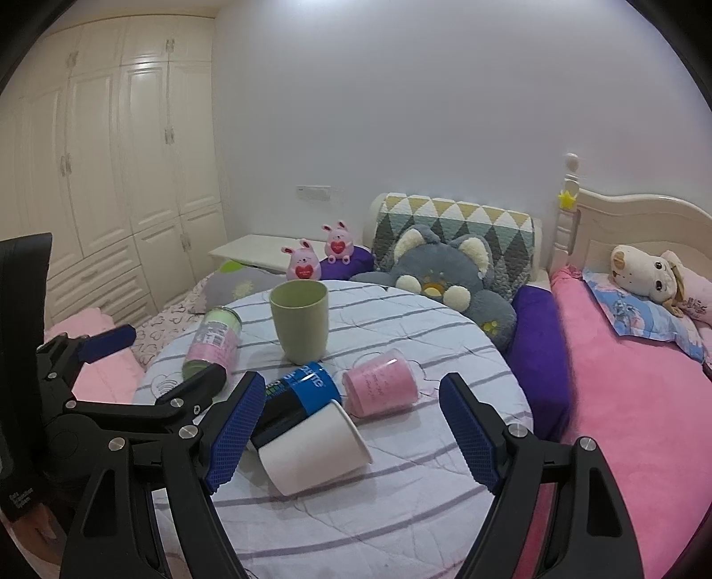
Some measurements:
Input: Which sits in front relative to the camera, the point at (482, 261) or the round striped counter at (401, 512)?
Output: The round striped counter at (401, 512)
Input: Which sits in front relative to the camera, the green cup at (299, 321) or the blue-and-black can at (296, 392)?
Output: The blue-and-black can
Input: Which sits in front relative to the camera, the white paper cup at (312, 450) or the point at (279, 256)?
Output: The white paper cup at (312, 450)
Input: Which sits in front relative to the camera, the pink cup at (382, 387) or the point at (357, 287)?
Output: The pink cup at (382, 387)
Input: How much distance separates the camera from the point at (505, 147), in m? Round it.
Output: Around 0.84 meters
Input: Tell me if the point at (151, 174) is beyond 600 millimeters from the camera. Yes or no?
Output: Yes
